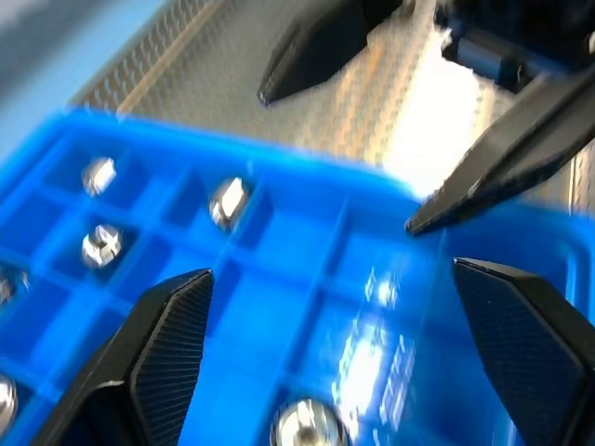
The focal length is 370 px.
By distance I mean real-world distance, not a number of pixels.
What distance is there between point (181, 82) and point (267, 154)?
0.216 meters

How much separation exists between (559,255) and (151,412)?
0.169 metres

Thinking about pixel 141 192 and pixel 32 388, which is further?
pixel 141 192

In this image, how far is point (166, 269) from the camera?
0.762ft

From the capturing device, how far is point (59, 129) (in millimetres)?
259

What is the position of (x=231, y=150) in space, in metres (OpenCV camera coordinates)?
(-0.040, -0.044, 0.221)

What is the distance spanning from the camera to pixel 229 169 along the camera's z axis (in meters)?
0.229

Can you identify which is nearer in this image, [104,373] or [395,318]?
[104,373]

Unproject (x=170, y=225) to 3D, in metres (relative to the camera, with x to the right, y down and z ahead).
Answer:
(-0.081, 0.000, 0.231)

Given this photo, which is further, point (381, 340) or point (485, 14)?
point (381, 340)

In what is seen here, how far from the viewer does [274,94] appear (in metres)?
0.129

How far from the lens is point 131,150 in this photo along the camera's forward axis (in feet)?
0.848

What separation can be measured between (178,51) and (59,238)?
0.261 m

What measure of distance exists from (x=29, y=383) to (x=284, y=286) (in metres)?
0.147

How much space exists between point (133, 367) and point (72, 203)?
0.250 metres

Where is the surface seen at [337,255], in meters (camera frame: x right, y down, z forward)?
(0.022, 0.018, 0.213)

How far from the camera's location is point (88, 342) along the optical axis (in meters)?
0.192

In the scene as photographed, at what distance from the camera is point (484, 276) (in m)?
0.088

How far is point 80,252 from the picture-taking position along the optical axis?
0.237 meters

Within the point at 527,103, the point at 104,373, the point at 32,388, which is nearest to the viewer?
the point at 104,373

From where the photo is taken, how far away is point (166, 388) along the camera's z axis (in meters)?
0.071

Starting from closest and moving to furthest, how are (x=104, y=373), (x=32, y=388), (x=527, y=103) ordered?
(x=104, y=373)
(x=527, y=103)
(x=32, y=388)

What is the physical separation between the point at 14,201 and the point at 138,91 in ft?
0.593
